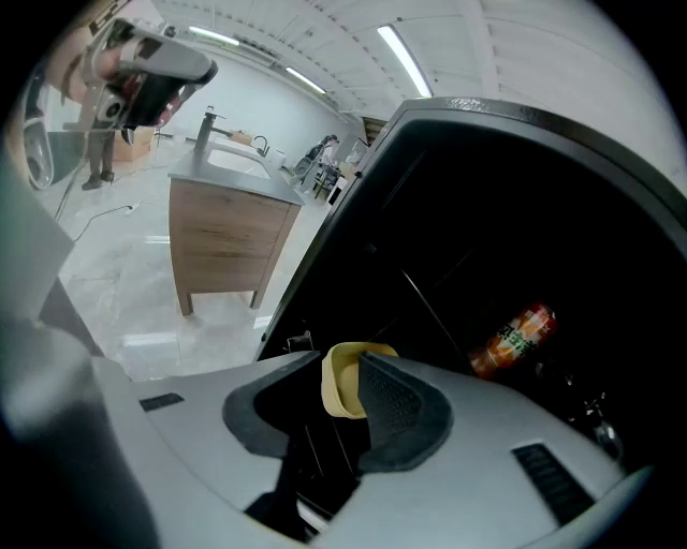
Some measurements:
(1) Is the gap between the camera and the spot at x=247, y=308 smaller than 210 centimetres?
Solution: Yes.
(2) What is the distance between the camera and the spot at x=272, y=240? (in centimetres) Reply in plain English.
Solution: The spot at x=272, y=240 appears at a camera distance of 68.0 centimetres.
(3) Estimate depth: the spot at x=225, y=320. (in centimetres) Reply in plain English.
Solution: From the lens, the spot at x=225, y=320 is about 82.0 centimetres away.
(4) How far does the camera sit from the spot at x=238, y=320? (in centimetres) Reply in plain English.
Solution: The estimated depth of the spot at x=238, y=320 from the camera is 87.2 centimetres.
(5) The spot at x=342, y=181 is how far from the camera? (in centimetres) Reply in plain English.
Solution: The spot at x=342, y=181 sits 331.9 centimetres from the camera.
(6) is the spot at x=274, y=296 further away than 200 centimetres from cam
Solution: No.
